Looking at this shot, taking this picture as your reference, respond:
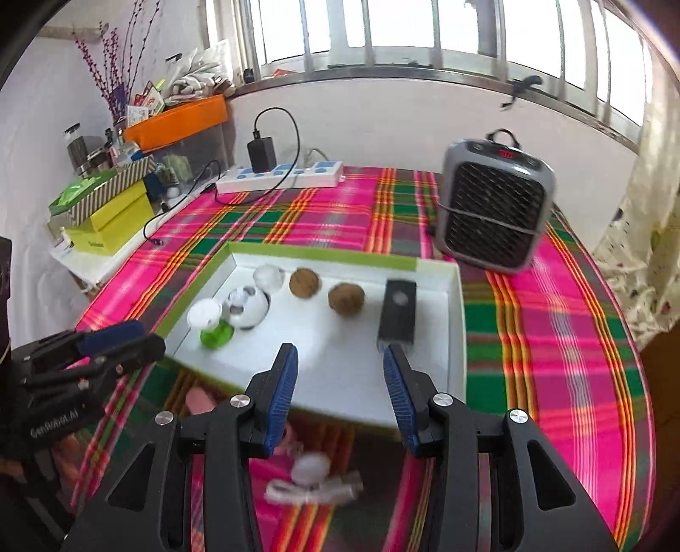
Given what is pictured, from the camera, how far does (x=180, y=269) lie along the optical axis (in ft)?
0.988

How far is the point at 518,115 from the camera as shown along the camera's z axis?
13.48 inches

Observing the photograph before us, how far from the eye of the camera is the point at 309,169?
1.450 ft

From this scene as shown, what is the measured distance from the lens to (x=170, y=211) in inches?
18.16

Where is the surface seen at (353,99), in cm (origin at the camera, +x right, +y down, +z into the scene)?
(3.2, -39.0, 44.8)

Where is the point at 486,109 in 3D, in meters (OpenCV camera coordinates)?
(0.291, -0.345, 0.366)

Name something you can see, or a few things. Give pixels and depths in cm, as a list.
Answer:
- grey fan heater (495, 212): 20.7 cm
- white tray (455, 323): 19.0 cm
- green-based container (211, 324): 19.0 cm
- black-and-white ball (247, 308): 22.0 cm

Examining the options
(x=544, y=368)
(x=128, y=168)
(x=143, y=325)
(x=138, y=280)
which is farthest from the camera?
(x=128, y=168)

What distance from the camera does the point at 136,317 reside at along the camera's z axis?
24.7cm

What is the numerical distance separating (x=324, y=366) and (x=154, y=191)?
0.638 m

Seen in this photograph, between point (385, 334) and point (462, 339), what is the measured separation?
0.056 m

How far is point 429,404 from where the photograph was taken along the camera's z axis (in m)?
0.077

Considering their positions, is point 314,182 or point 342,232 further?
point 314,182

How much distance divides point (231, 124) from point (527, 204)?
2.253ft

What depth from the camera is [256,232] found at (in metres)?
0.341

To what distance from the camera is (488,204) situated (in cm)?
20.6

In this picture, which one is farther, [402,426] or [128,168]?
[128,168]

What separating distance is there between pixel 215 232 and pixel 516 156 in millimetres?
393
